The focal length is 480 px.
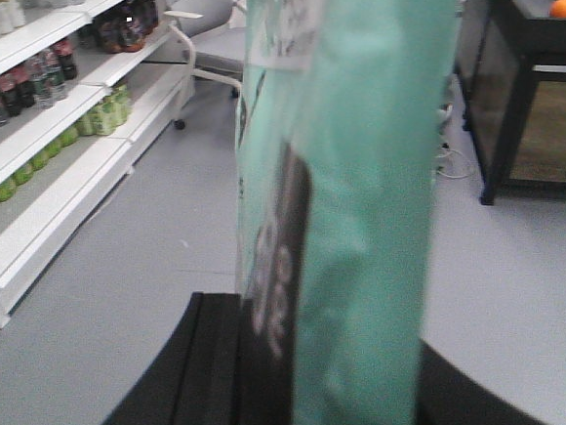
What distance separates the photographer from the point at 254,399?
79 millimetres

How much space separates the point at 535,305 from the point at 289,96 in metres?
1.671

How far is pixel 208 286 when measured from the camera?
1619 millimetres

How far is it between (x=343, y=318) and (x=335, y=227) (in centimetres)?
1.2

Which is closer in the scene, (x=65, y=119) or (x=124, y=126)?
(x=65, y=119)

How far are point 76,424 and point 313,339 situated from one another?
1.407 metres

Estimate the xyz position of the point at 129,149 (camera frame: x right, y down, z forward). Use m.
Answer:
(-0.677, -0.275, 2.117)

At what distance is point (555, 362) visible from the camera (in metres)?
1.360

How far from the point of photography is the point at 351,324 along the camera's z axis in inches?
2.40

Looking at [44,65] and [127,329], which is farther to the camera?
[44,65]

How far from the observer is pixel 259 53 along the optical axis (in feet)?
0.341

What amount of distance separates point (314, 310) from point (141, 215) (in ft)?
6.386

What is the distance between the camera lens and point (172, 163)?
2.227 metres

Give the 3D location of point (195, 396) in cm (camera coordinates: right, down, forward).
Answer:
(-1.4, 3.0, 7.9)

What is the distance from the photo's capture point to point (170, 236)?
6.000 ft

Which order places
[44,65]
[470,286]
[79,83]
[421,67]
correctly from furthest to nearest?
[79,83], [44,65], [470,286], [421,67]

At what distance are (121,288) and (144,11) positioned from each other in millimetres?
1428

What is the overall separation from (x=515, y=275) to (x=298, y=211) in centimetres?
174.9

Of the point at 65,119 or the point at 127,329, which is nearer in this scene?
the point at 127,329

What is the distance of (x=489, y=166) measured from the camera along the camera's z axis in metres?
1.882

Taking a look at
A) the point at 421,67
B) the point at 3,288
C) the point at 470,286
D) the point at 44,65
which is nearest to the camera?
the point at 421,67

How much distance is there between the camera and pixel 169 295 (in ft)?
5.249

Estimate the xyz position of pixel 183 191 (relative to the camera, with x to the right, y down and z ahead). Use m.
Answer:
(-0.425, -0.087, 2.058)
